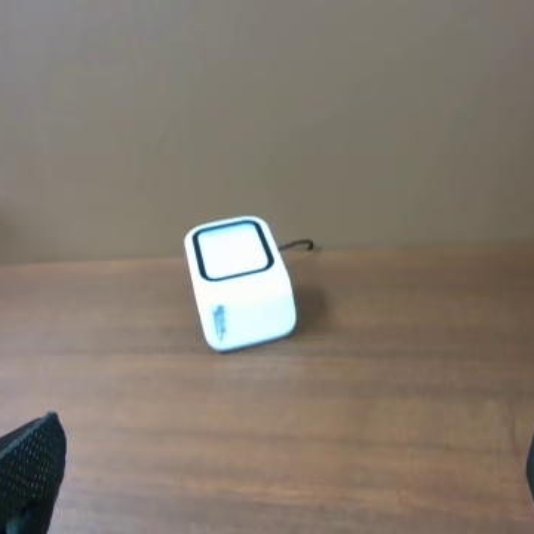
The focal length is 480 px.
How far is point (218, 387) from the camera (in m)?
0.409
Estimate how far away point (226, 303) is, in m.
0.437
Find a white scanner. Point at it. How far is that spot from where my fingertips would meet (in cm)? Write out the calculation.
Where the fingertips would meet: at (295, 442), depth ≈ 9.5 cm
White scanner: at (233, 257), depth ≈ 47.1 cm
Ahead = object depth - fingertip depth = 47.1 - 9.5 = 37.6 cm
Right of the fingertips ≈ -6.1 cm
Down from the fingertips ≈ -4.3 cm
Total distance = √(ahead² + right² + down²) = √(37.6² + (-6.1)² + (-4.3)²) = 38.3 cm
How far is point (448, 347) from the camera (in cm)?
42.0
